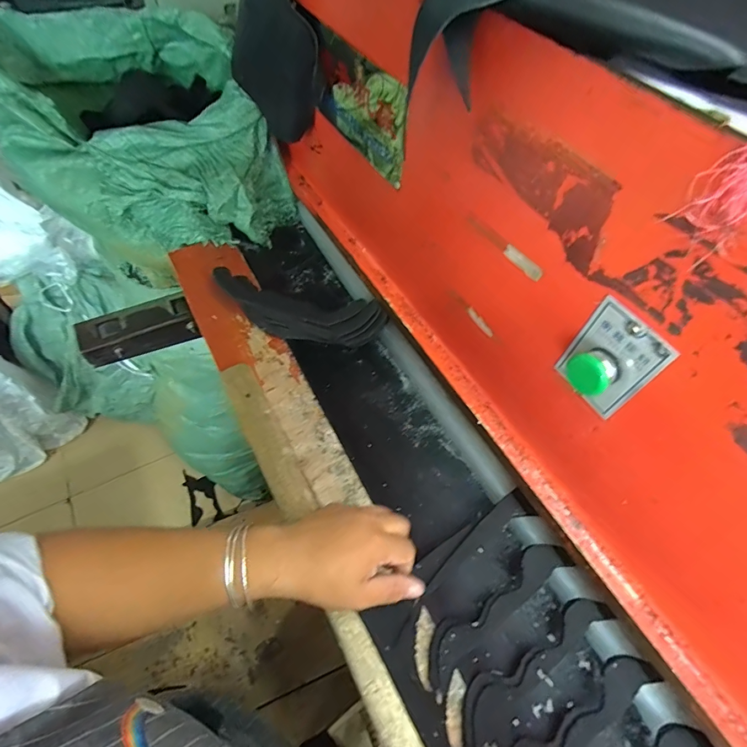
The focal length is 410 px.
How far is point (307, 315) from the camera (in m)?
0.59
